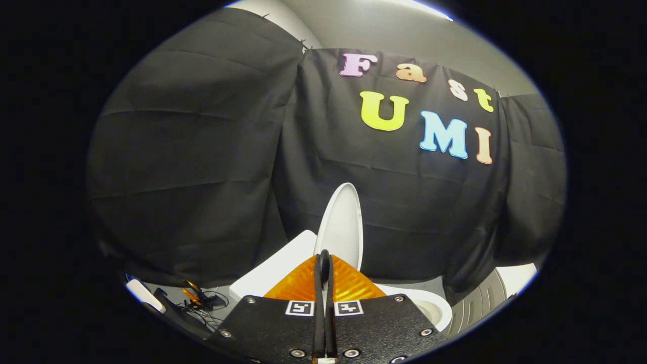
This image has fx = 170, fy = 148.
Along the viewing direction, how far away is pixel (280,291)?
a. 3.2 inches
b. 1.5 inches
c. 0.7 inches
Answer: a
Identify whichever of pixel (303,81) and the white tank at (276,273) lies farther from the camera.
a. the white tank at (276,273)
b. pixel (303,81)
Answer: b
What's the distance to pixel (420,284) from the camera position?
a. 80.2 inches
b. 19.3 inches
c. 9.5 inches
d. 39.4 inches
Answer: d
i need the depth for pixel (308,190)
a. 100.6 inches
b. 64.8 inches
c. 41.7 inches
d. 26.9 inches
Answer: c
The white tank at (276,273) from pixel (420,284), distance?
a. 119.8 inches
b. 79.4 inches
c. 34.8 inches
d. 52.6 inches
Answer: d
